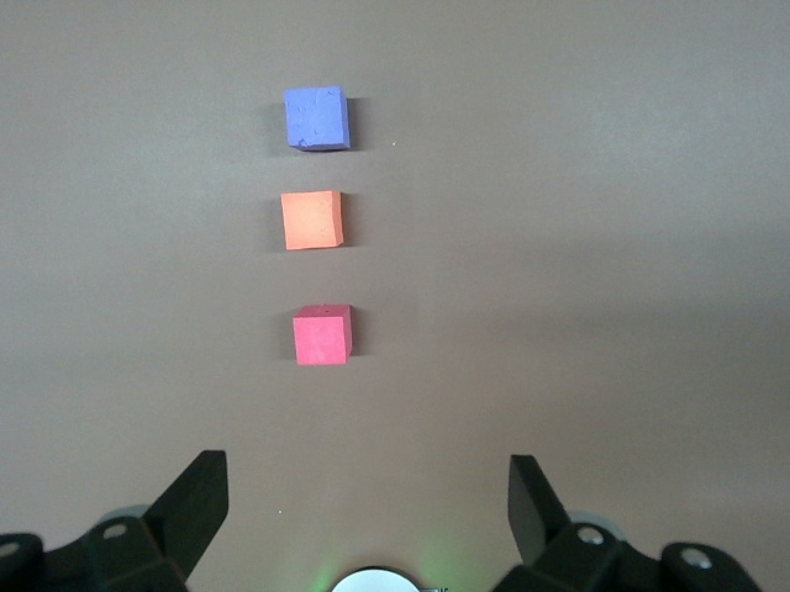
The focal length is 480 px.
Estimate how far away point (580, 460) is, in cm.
65.9
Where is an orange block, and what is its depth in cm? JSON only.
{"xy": [311, 221], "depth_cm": 53.8}
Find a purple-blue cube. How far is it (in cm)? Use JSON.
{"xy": [317, 119], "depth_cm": 51.6}
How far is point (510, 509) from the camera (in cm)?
15.0
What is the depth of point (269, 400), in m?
0.650
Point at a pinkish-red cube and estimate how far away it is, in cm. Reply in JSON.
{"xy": [322, 336], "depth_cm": 56.8}
